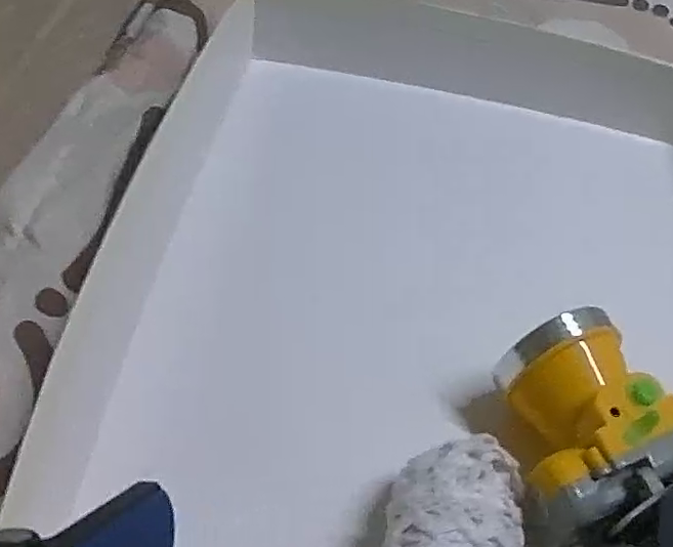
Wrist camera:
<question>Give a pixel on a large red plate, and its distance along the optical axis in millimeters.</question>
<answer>Not in frame.</answer>
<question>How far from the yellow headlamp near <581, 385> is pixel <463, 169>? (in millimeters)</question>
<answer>158</answer>
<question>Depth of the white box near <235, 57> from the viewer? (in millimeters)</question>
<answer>393</answer>
